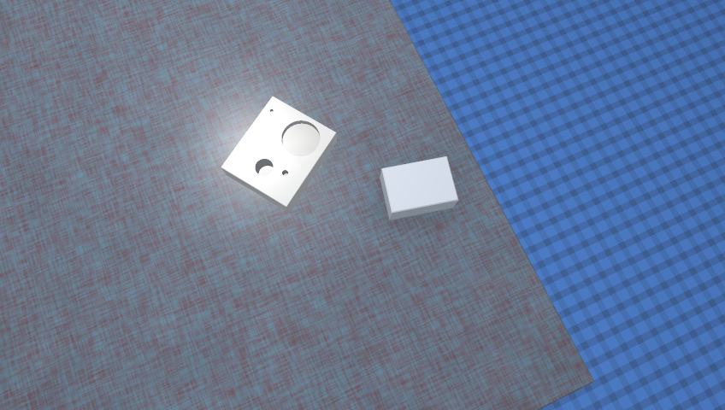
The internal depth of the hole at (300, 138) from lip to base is 0.9 centimeters.
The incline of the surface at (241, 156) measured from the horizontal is 0°.
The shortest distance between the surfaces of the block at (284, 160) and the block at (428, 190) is 7.0 centimeters.
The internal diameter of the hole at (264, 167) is 2.1 centimeters.
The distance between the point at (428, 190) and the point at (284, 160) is 17.2 centimeters.
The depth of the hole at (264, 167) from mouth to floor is 2.5 centimeters.
